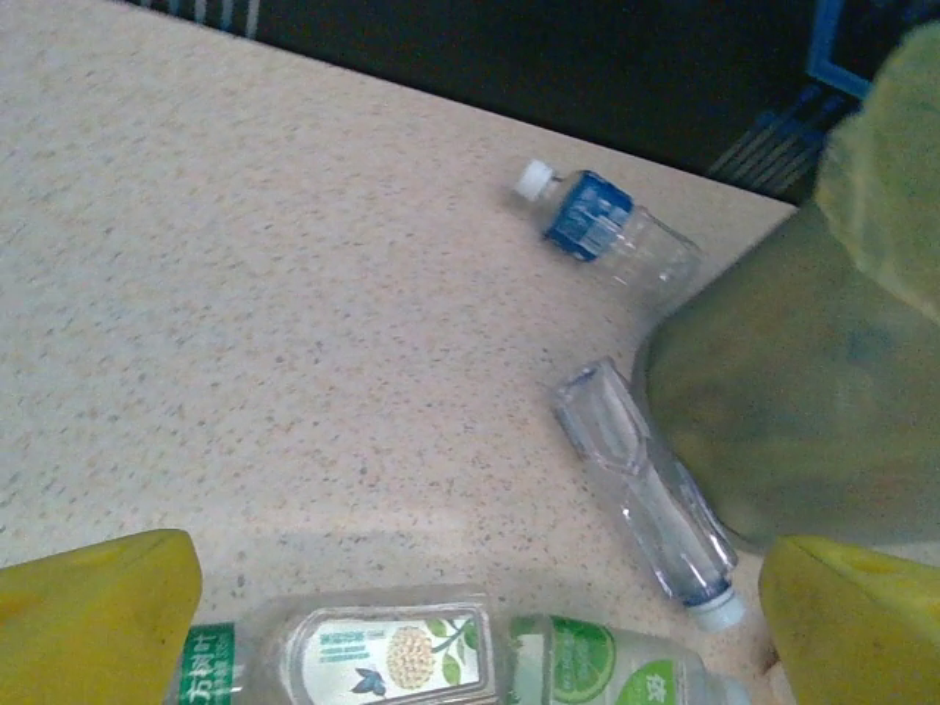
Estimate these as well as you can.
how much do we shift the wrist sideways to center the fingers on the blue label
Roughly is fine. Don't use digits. nine centimetres right
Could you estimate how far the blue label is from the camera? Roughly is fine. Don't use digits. forty-five centimetres
